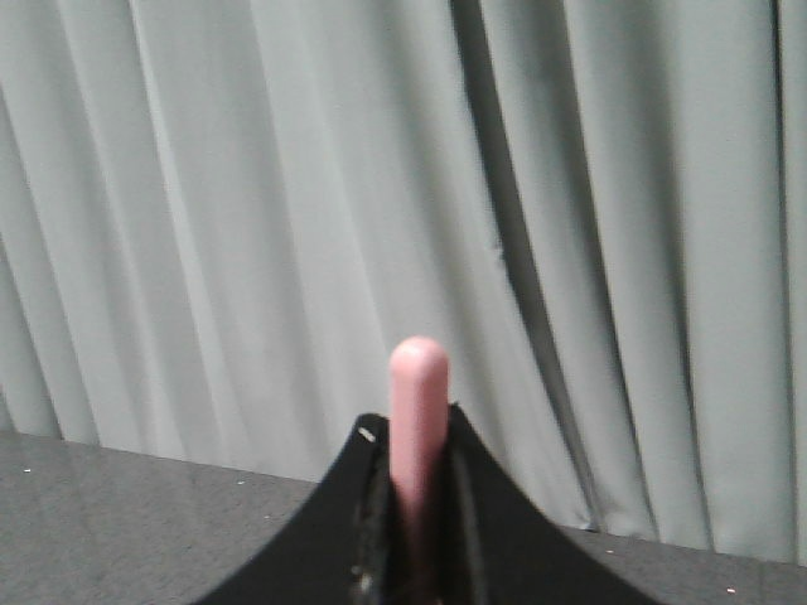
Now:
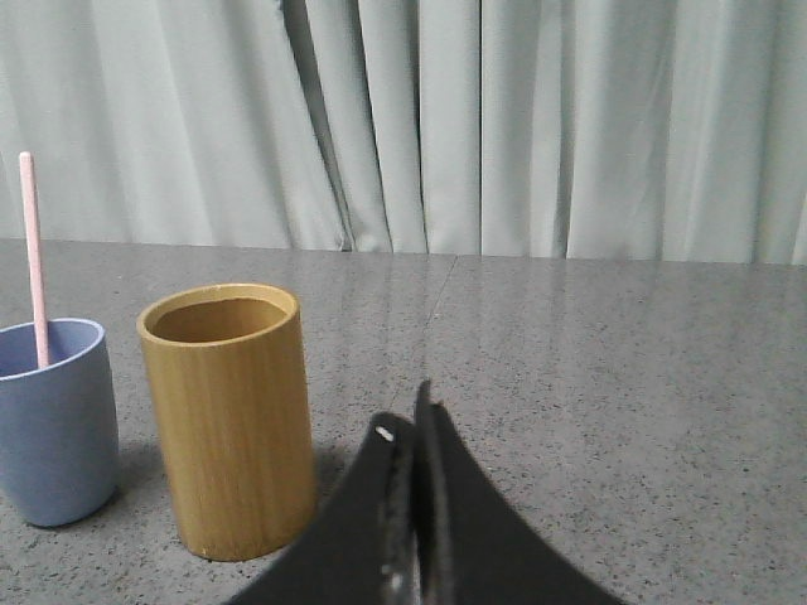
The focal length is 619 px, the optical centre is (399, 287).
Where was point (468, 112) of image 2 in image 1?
[774, 381]
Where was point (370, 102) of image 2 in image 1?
[622, 357]
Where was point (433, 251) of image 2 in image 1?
[721, 550]
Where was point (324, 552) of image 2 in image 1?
on the gripper
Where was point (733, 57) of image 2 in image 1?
out of view
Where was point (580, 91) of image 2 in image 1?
out of view
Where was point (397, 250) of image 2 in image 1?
[666, 540]
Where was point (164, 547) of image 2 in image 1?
out of view
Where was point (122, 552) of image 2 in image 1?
out of view
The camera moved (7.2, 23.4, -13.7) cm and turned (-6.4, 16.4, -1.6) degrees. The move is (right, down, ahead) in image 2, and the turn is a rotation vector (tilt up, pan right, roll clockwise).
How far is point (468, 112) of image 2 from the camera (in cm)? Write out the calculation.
Same point in image 1: (774, 381)
Lens distortion: small
With the camera's turn undone = (774, 381) rotated by (6.4, -16.4, 1.6) degrees = (559, 311)
Parallax in y = 311 − 112 = 199 px
Pixels from centre = 311 − 287 = 24 px
Depth = (focal length × move down − pixels from centre × move ahead) ÷ parallax = (619 × 23.4 − 24 × (-13.7)) ÷ 199 = (14484.6 − (-328.8)) ÷ 199 = 14813.4 ÷ 199 = 74.4 cm
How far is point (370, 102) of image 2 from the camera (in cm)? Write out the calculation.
Same point in image 1: (622, 357)
Lens distortion: small
With the camera's turn undone = (622, 357) rotated by (6.4, -16.4, 1.6) degrees = (434, 289)
Parallax in y = 289 − 102 = 187 px
Pixels from centre = 289 − 287 = 2 px
Depth = (focal length × move down − pixels from centre × move ahead) ÷ parallax = (619 × 23.4 − 2 × (-13.7)) ÷ 187 = (14484.6 − (-27.4)) ÷ 187 = 14512 ÷ 187 = 77.6 cm
